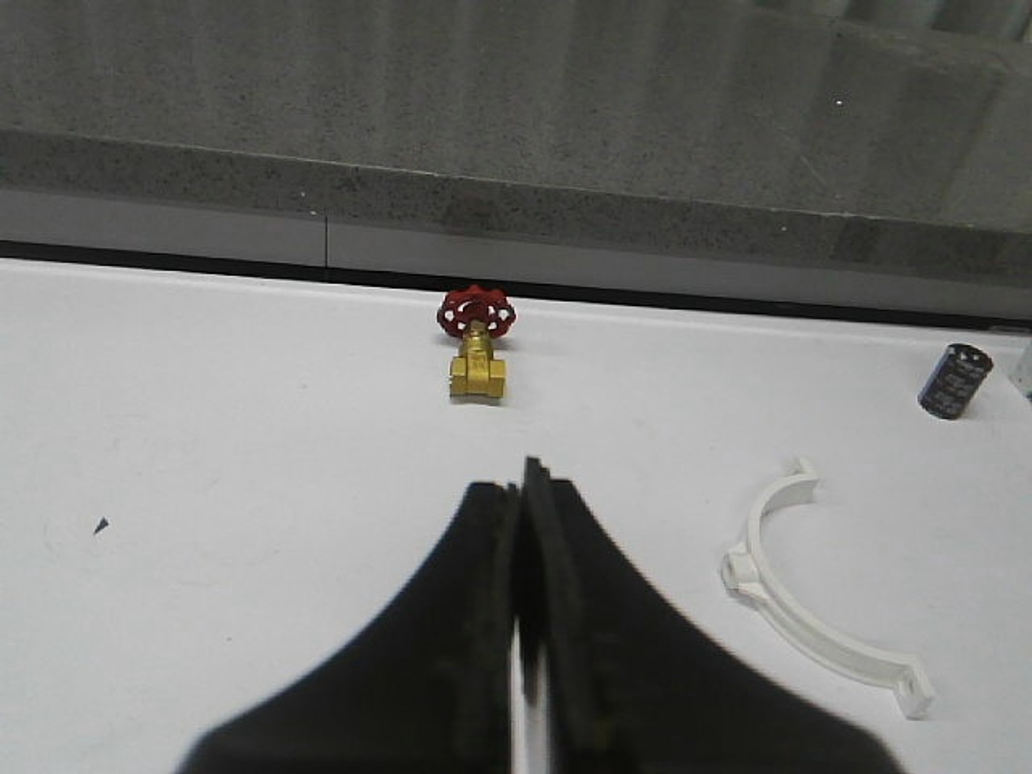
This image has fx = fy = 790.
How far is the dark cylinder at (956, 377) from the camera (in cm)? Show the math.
Actual size ≈ 5.2 cm
Opposite edges: (933, 415), (974, 349)
Size in pixels = √((974 - 933)² + (415 - 349)²) = 78 px
Distance = focal length × actual size / size in pixels = 790 × 5.2 / 78 = 52.7 cm
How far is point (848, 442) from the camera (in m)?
0.511
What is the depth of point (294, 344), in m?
0.520
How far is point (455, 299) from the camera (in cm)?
51.9
